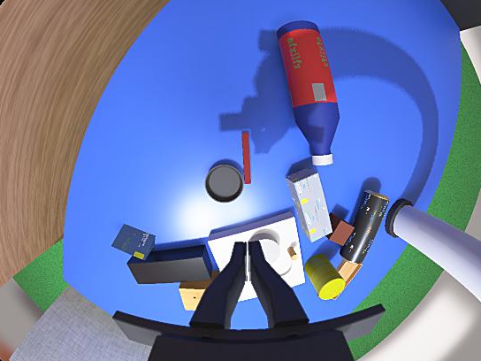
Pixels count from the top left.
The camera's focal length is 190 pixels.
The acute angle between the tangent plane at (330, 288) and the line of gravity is 90°.
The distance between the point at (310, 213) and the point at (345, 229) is 82 millimetres.
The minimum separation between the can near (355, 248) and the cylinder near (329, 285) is 23 millimetres.
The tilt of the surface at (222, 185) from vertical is 90°.
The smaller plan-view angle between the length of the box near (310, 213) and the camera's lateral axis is 68°.
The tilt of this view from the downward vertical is 12°.
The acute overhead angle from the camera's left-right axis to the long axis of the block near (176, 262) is 11°.
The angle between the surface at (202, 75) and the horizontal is 0°.
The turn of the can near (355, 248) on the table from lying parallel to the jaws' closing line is 73°.
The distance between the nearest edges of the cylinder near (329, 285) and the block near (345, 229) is 41 millimetres.
